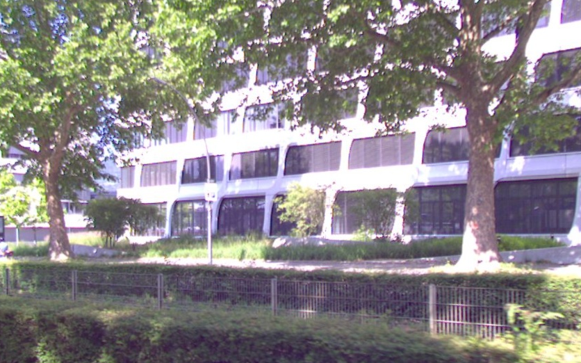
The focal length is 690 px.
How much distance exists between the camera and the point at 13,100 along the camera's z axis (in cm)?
3123

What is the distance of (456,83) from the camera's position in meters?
29.1

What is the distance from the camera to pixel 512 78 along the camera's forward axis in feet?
83.0

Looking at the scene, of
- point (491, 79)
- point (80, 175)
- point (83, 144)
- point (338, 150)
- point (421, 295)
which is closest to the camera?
point (421, 295)

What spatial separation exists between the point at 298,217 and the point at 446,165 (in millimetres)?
10131

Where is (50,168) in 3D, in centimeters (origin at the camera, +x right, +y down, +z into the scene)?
(-1387, -71, 3954)

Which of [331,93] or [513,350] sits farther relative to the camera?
[331,93]

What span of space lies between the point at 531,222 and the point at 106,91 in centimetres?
2541

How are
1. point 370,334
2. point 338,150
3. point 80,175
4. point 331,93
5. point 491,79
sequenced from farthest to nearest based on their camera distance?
point 338,150, point 80,175, point 331,93, point 491,79, point 370,334

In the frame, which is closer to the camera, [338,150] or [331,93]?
[331,93]

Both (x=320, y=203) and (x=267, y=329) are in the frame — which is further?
(x=320, y=203)

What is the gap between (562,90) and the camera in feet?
79.8

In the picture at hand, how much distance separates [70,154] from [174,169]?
16.0 m

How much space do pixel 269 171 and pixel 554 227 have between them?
2189 centimetres

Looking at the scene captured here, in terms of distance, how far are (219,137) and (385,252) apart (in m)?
27.9

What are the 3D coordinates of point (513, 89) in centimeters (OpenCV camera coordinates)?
(790, -314, 2532)

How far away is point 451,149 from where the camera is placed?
145 ft

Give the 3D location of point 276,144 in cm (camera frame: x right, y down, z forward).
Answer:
(-107, -264, 5301)

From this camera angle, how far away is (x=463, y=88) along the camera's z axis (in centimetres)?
2415

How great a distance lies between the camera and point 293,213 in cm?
4055

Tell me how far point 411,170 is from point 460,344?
3684cm

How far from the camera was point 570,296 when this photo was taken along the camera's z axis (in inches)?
412

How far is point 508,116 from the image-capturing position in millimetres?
22385
